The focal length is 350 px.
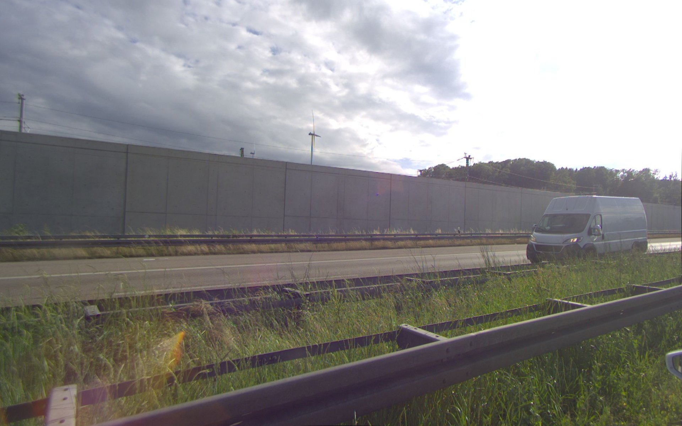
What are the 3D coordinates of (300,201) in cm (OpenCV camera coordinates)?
(-326, -106, 2661)

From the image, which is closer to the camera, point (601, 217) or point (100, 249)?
point (601, 217)

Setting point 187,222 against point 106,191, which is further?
point 187,222

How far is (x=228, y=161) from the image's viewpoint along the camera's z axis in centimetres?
2379

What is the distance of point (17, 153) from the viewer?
18086 mm

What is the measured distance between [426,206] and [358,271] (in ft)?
79.6

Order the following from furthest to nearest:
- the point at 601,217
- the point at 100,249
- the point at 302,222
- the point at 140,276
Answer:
the point at 302,222 → the point at 100,249 → the point at 601,217 → the point at 140,276

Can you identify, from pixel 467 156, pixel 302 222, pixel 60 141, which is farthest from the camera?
pixel 467 156

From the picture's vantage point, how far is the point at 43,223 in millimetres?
18618

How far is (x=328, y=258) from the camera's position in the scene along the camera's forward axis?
13986 mm

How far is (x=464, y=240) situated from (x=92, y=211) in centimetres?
2475

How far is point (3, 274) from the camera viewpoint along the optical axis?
929 centimetres

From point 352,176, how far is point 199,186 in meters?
12.1

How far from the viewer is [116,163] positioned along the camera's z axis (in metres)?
20.3

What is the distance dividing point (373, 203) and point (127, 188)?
18.1m

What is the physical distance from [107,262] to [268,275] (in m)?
6.54

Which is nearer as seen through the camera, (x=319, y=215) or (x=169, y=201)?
(x=169, y=201)

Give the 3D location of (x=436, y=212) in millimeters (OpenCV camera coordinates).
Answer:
(9147, -317, 34439)

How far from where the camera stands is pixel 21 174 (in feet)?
59.6

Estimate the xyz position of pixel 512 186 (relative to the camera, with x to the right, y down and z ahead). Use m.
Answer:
(19.87, -3.24, 41.14)

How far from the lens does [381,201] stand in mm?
30792

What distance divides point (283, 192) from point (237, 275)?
16.6 metres

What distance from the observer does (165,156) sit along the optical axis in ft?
71.2
